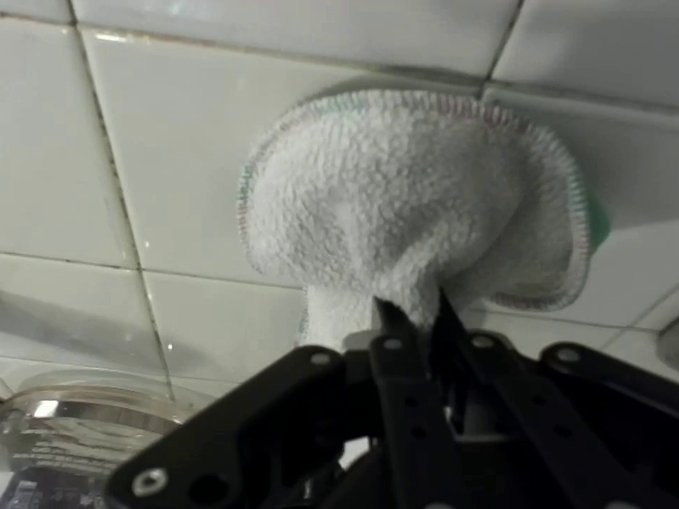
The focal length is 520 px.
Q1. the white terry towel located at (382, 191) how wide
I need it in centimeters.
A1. approximately 6 centimeters

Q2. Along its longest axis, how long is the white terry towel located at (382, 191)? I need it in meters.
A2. approximately 0.10 meters

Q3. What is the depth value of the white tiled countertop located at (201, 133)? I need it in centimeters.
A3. approximately 16 centimeters

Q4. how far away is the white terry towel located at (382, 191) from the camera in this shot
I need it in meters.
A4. approximately 0.14 meters

